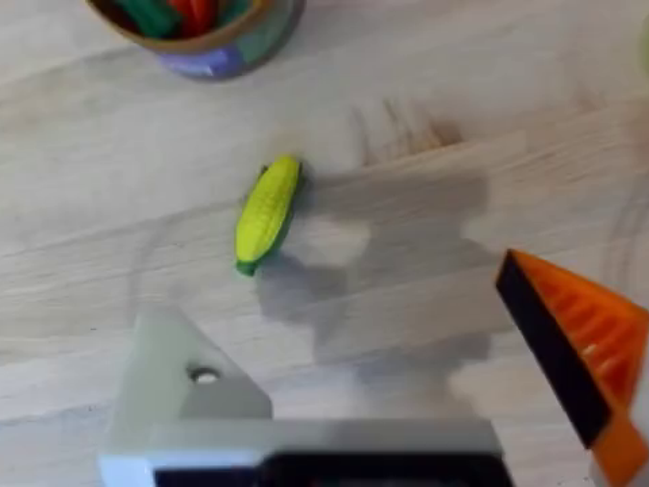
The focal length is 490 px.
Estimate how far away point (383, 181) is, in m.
0.367
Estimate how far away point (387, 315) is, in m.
0.372
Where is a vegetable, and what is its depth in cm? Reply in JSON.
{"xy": [268, 214], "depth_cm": 35.2}
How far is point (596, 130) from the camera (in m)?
0.343
